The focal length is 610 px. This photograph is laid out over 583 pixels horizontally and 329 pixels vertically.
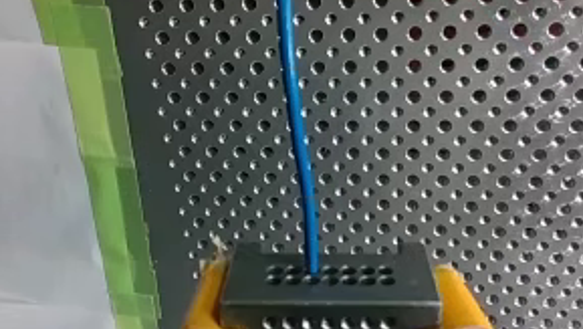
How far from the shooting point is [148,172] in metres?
0.45

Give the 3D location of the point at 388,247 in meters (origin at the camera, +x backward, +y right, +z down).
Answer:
(-0.447, 0.072, 0.062)

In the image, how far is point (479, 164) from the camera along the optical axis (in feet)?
1.31

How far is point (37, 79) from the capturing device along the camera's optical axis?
43.6 centimetres

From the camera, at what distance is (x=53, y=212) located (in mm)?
494

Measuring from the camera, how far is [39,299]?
0.55 m

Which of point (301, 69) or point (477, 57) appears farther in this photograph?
point (301, 69)

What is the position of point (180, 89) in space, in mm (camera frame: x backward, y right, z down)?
(-416, -74, -50)

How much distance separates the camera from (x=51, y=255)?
20.40 inches

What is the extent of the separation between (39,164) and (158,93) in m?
0.12

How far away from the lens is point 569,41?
13.92 inches

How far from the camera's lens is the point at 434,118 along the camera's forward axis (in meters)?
0.39

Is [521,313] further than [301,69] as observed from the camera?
Yes

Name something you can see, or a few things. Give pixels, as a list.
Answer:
- blue cable (295, 120)

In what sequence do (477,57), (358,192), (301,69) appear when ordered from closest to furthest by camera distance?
1. (477,57)
2. (301,69)
3. (358,192)

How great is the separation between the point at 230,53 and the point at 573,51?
209 mm

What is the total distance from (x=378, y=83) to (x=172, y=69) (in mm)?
138

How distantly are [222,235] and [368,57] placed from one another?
17.9 cm
